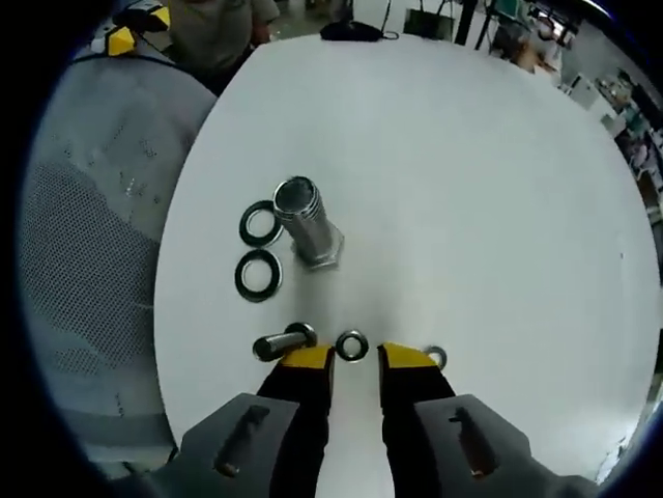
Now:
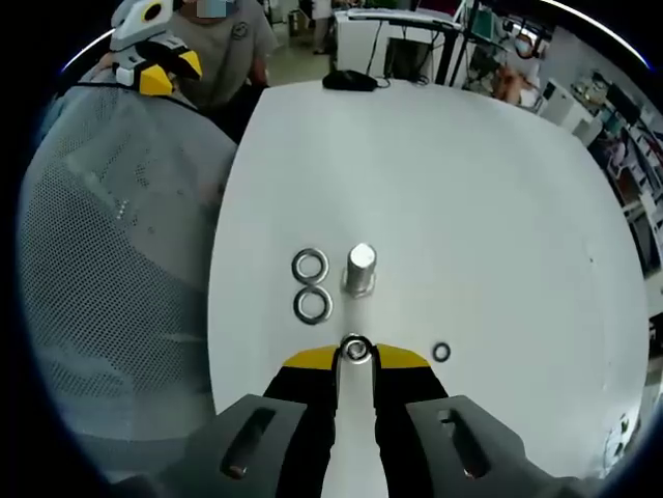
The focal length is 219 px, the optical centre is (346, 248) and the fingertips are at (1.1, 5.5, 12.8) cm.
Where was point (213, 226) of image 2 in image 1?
[176, 180]
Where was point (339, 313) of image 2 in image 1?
[290, 289]
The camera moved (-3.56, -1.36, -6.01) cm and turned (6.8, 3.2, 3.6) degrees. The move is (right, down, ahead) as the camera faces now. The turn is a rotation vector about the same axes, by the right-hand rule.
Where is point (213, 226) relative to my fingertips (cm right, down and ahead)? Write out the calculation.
In image 1: (176, 180)
Lens distortion: too large to triangulate
Estimated depth ~ 26.2 cm
Right of the camera ~ -18.3 cm
Down from the camera ~ -3.0 cm
Offset = (right, down, depth) - fingertips = (-18.3, -3.0, 26.2) - (1.1, 5.5, 12.8) = (-19.4, -8.5, 13.4) cm
If I closed now, would that point be between the fingertips? no
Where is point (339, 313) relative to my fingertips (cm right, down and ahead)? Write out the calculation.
In image 1: (290, 289)
Lens distortion: small
With the camera's turn undone = (290, 289) rotated by (-6.8, -3.2, -3.6) degrees = (278, 322)
Disparity in x = 278 - 339 = -61 px
Pixels from centre = 278 - 346 = -68 px
Depth = (focal length * move right - pixels from centre * move ahead) / disparity = (219 * (-3.56) - (-68) * (-6.01)) / (-61) = (-779.64 - 408.68) / (-61) = -1188.32 / (-61) = 19.5 cm
Right of the camera ~ -0.7 cm
Down from the camera ~ 6.0 cm
Offset = (right, down, depth) - fingertips = (-0.7, 6.0, 19.5) - (1.1, 5.5, 12.8) = (-1.8, 0.5, 6.7) cm
If I closed now, would that point be between the fingertips? no
